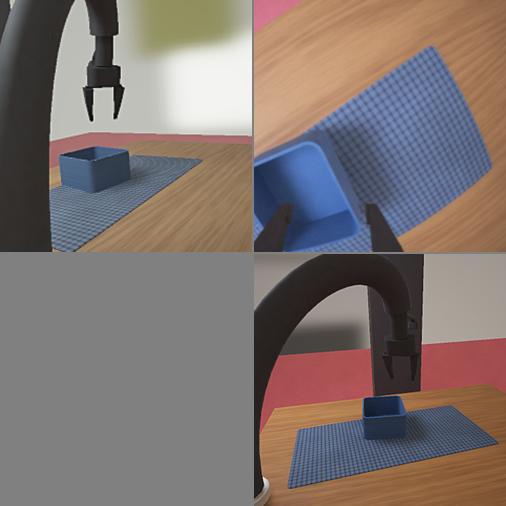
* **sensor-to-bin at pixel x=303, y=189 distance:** 29.5 centimeters
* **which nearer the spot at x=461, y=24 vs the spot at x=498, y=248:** the spot at x=461, y=24
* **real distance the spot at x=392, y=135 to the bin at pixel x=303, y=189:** 16.4 centimeters
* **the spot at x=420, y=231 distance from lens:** 35.2 centimeters
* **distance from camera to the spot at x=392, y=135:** 30.7 centimeters
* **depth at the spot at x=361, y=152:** 30.4 centimeters
